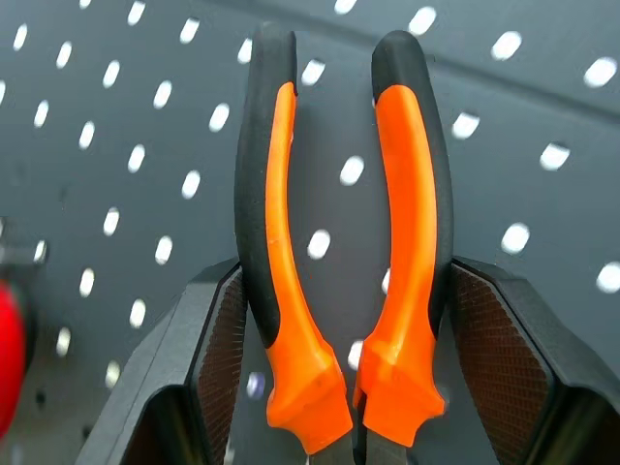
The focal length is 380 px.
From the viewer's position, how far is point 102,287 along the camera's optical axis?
13.0 cm

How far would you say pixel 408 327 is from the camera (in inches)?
3.33

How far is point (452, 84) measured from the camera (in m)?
0.115

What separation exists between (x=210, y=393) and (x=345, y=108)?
0.092 metres

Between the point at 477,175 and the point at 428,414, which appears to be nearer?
the point at 428,414

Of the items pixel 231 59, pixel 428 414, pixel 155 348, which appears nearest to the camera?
pixel 155 348

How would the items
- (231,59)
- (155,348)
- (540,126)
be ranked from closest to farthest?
(155,348) → (540,126) → (231,59)

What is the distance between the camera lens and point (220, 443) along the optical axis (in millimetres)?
69

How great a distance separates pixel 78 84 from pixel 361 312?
135mm

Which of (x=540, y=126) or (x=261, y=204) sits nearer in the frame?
(x=261, y=204)

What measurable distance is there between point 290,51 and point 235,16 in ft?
0.162

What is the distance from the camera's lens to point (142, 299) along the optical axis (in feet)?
0.412

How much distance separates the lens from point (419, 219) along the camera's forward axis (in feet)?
0.292

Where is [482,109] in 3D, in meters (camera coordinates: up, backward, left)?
(0.036, -0.112, -0.053)

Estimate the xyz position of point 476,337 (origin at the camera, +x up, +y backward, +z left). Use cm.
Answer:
(-2.3, -8.0, -3.6)

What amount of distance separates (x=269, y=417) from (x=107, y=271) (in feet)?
0.261

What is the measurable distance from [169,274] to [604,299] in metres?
0.126

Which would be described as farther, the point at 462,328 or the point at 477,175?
the point at 477,175

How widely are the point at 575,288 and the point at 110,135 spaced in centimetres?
15.6

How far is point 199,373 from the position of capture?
0.061 meters

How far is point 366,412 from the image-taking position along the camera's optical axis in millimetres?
85

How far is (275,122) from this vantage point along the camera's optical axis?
92mm

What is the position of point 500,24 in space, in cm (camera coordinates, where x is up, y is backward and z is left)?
(6.2, -11.3, -5.9)
